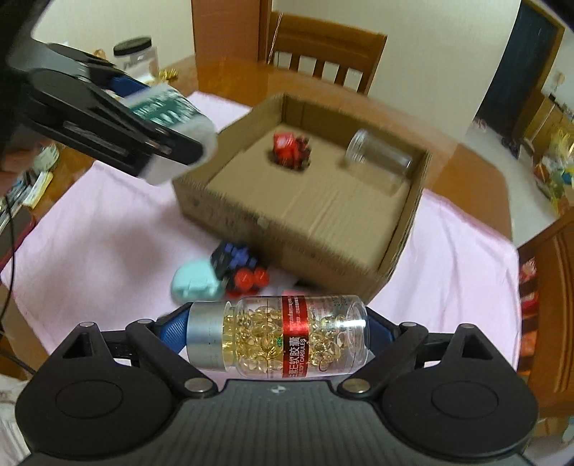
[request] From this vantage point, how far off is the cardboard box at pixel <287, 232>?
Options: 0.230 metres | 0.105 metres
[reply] 0.230 metres
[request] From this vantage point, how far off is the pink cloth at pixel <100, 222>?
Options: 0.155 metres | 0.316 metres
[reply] 0.316 metres
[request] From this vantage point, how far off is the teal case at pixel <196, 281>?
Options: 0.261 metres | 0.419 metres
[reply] 0.261 metres
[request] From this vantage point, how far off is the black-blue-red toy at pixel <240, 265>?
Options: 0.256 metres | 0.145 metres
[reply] 0.256 metres
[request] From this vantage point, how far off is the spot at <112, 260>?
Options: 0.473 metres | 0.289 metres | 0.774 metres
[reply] 0.289 metres
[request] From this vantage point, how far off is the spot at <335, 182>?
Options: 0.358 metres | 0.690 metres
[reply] 0.358 metres
